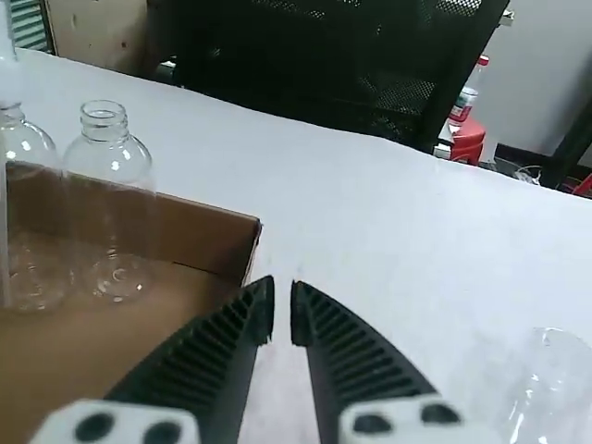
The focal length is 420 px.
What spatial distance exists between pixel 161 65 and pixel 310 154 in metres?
0.397

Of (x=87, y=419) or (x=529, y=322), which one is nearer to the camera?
(x=87, y=419)

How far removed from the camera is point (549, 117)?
6.516 ft

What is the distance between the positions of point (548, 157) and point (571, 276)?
2.036 m

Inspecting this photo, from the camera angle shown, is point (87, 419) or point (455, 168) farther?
point (455, 168)

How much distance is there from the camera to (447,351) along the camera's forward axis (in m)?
0.263

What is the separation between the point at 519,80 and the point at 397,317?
6.565ft

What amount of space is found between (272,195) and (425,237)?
0.129 m

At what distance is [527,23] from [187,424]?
212.5cm

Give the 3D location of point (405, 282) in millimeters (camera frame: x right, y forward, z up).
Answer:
(72, 299, -43)

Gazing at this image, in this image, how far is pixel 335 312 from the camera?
0.114 m

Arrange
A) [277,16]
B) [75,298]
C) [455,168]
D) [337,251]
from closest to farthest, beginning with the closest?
[75,298]
[337,251]
[455,168]
[277,16]

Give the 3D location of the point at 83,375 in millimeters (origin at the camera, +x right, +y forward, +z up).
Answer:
(-108, 205, -75)

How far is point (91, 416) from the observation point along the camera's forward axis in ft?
0.237

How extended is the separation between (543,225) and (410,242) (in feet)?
0.495

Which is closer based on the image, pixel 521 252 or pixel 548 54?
pixel 521 252

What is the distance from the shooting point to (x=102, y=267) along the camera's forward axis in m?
0.235

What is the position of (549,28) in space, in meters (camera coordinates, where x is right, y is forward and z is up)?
(1.030, 1.750, 0.816)

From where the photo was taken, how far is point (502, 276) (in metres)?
0.325

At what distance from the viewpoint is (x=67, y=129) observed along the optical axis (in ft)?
1.134

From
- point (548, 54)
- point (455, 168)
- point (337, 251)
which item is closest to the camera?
point (337, 251)

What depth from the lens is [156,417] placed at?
0.073m

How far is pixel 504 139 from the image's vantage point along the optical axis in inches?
83.62
